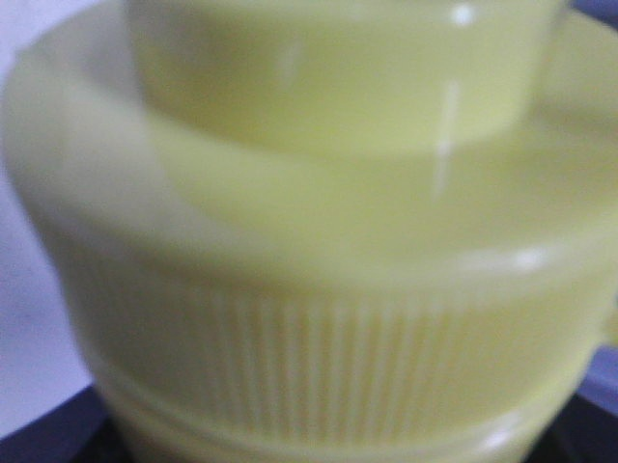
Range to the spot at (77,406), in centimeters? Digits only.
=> 6.7
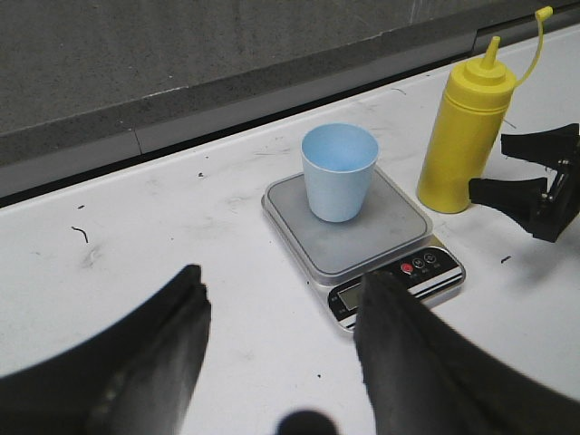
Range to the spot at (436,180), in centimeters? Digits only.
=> 49.8
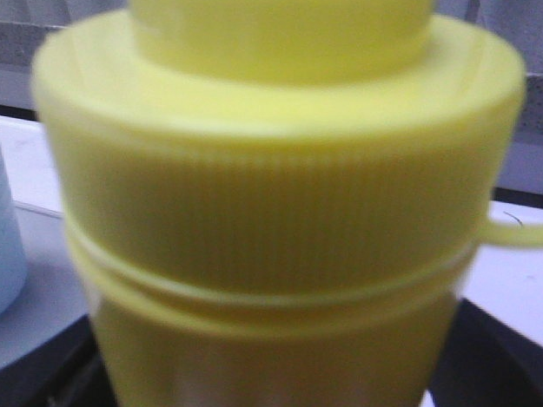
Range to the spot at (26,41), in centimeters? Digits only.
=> 37.0
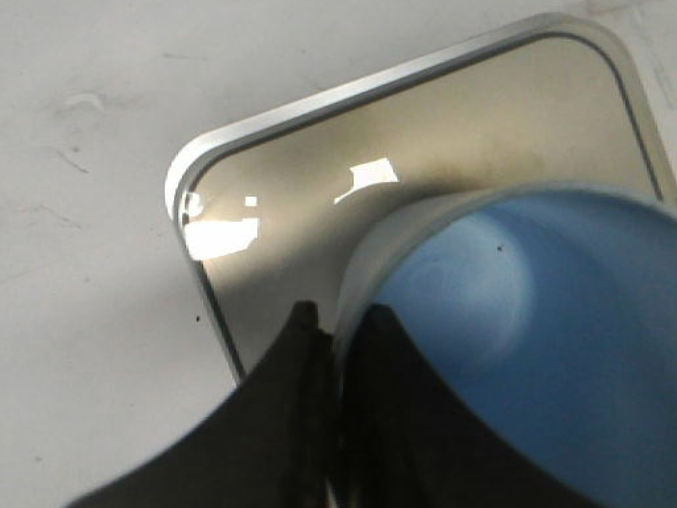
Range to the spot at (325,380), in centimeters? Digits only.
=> 10.1
